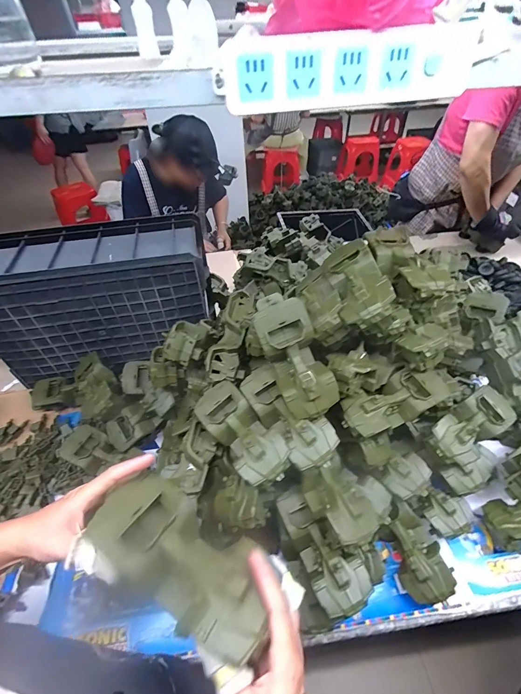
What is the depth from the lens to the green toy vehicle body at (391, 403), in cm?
53.5
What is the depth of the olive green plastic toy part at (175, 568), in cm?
28.3
